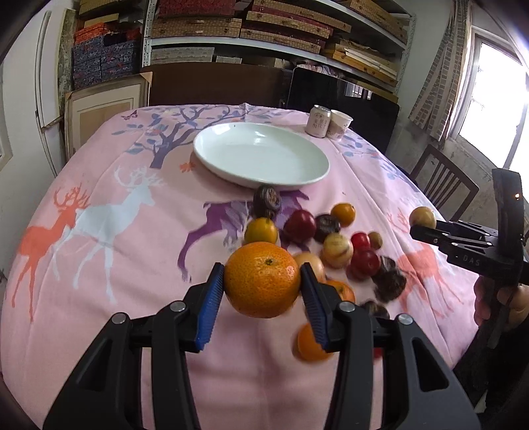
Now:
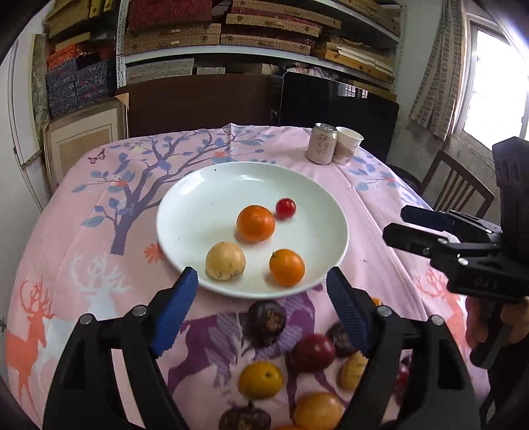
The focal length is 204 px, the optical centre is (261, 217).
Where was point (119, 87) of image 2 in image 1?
[144, 66]
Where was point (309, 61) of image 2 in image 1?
[318, 59]
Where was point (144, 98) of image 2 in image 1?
[166, 78]
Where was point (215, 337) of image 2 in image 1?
[228, 212]
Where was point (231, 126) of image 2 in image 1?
[246, 105]
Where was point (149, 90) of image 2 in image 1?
[172, 71]
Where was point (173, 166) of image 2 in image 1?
[199, 124]
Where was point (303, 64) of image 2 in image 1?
[312, 61]
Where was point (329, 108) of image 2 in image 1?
[336, 105]
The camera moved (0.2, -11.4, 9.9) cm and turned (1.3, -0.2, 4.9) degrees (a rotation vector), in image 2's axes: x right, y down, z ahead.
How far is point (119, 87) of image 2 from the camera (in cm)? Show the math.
Match in image 1: (144, 66)
Lens distortion: too large to triangulate
Estimated depth: about 74.7 cm
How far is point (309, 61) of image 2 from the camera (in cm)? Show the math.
Match in image 1: (318, 59)
Lens distortion: too large to triangulate
Estimated depth: about 96.3 cm
